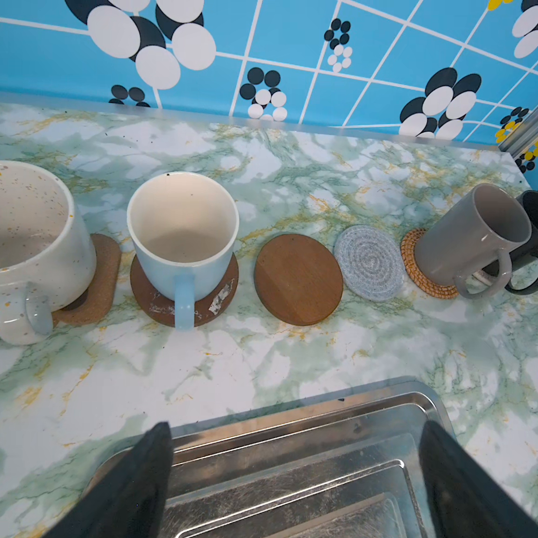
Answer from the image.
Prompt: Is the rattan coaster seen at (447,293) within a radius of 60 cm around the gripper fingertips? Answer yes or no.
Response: yes

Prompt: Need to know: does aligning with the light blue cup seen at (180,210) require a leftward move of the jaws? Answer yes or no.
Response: yes

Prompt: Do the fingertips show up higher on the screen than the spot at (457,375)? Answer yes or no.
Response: No.

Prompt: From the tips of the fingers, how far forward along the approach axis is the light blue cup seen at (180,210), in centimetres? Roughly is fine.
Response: 21 cm.

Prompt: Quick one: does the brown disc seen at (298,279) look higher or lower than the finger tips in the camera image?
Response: In the camera image, the brown disc seen at (298,279) appears higher than the finger tips.

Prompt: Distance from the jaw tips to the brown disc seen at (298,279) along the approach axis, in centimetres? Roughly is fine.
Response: Estimated 26 cm.

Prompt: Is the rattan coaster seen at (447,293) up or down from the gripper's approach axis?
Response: Move the gripper down.

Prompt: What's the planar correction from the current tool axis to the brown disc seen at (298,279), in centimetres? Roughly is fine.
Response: It's 1 cm right and 10 cm down in the gripper's frame.

